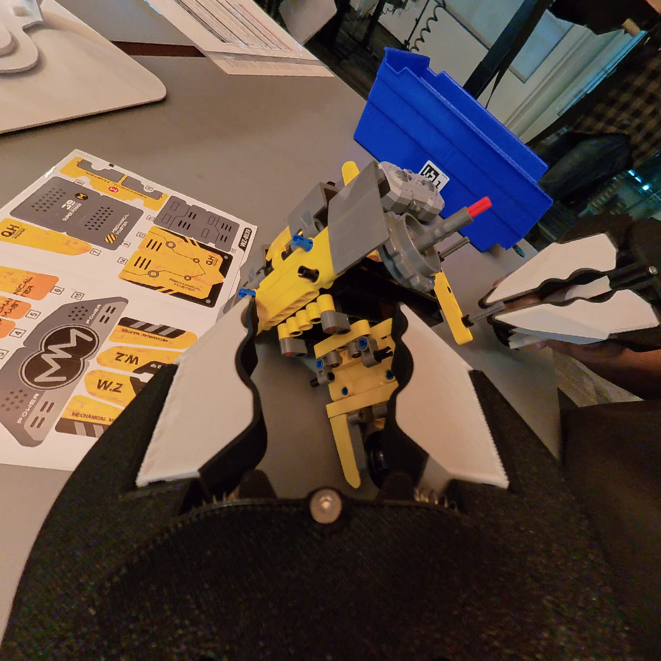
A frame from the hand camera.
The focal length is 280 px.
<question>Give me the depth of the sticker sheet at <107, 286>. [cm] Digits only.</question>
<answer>15.9</answer>
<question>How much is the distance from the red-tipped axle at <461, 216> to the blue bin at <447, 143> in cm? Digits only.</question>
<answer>34.3</answer>
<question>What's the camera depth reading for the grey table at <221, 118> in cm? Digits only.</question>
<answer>29.0</answer>
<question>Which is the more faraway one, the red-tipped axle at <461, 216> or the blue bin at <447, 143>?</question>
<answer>blue bin</answer>
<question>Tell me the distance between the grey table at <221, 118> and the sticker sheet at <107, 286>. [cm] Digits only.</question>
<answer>23.7</answer>
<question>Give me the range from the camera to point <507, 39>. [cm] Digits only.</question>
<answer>114.4</answer>
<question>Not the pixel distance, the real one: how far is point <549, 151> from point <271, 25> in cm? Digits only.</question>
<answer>183.9</answer>
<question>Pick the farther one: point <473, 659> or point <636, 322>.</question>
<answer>point <636, 322></answer>
